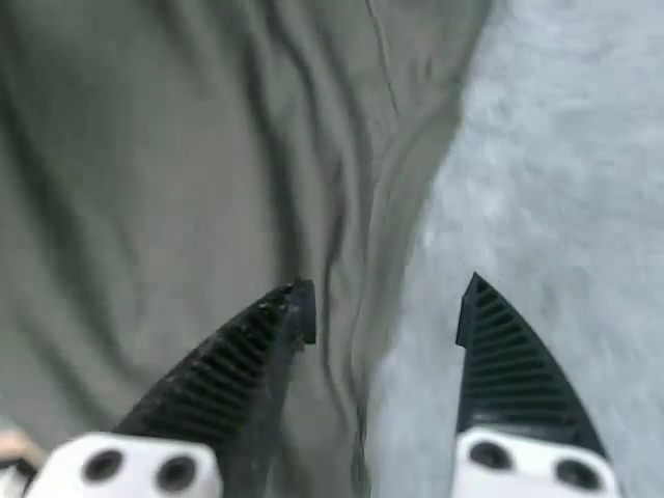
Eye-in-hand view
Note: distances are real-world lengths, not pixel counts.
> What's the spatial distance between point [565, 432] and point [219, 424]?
6.0 cm
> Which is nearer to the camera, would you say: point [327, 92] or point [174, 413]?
point [174, 413]
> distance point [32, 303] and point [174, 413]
14.3 cm
